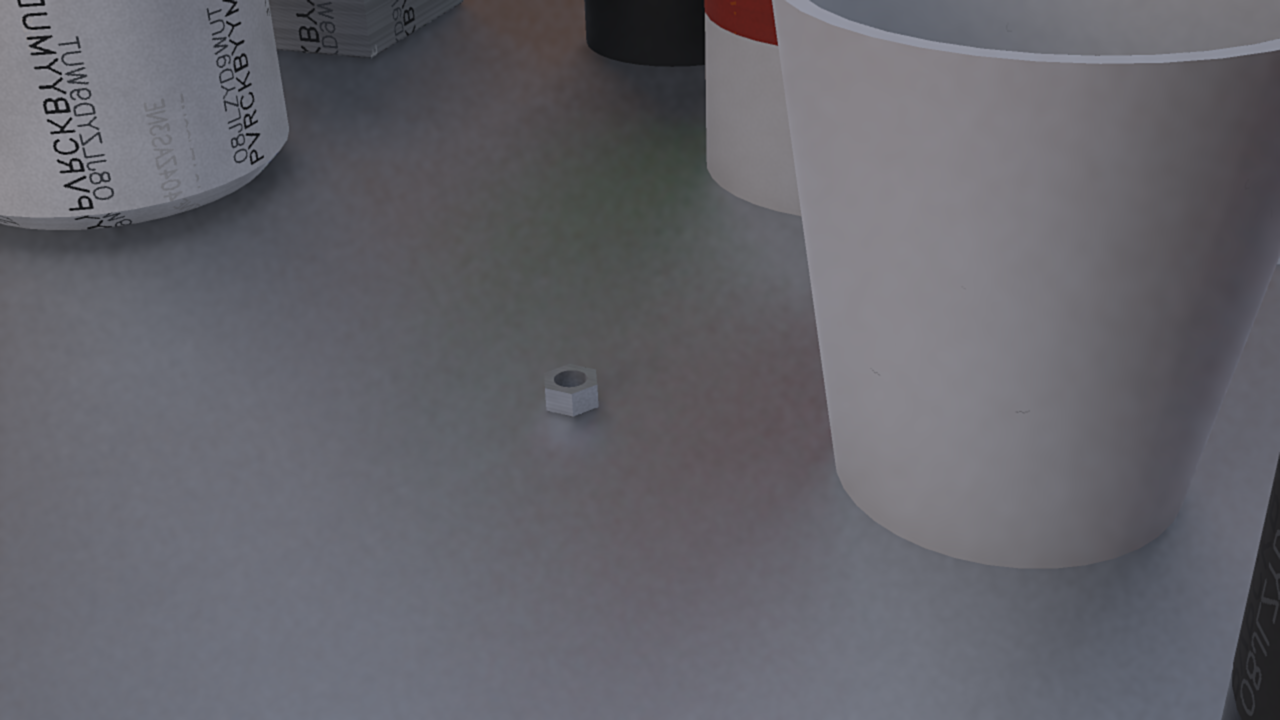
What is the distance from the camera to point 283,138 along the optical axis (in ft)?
1.229

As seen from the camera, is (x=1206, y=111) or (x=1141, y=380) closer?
(x=1206, y=111)

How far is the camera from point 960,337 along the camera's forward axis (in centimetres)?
20.0

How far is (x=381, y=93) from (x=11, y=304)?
0.144m

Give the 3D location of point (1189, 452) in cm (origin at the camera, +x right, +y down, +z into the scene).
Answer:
(8.3, 1.4, 21.8)

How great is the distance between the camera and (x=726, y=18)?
33.3 cm

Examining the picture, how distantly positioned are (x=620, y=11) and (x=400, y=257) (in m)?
0.144

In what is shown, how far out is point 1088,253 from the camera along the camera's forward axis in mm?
187

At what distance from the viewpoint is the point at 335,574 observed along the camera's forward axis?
0.227 m

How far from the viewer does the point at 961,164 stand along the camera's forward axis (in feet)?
0.605

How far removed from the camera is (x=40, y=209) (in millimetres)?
337

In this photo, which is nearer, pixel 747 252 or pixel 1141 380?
pixel 1141 380

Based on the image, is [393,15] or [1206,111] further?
[393,15]

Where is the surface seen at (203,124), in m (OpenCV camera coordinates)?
(-0.103, -0.056, 0.343)

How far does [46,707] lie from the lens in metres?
0.203

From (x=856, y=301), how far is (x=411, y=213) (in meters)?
0.165

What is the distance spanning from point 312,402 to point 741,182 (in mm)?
125
